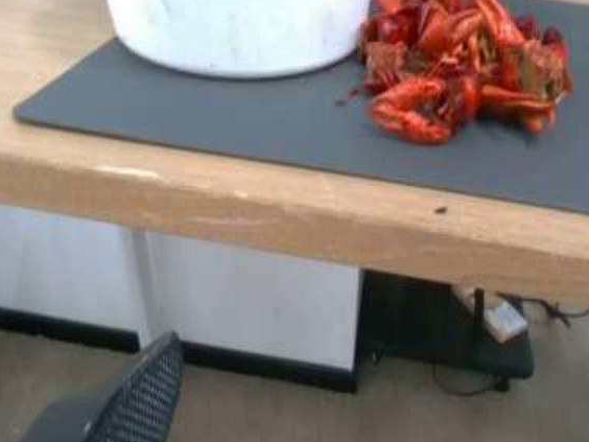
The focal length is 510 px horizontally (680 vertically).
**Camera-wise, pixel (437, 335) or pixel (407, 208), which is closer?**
Pixel (407, 208) is nearer.

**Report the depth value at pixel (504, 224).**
22.8 centimeters from the camera.

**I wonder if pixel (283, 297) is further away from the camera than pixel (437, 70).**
yes

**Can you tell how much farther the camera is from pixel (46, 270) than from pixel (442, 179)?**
99.3 centimeters.

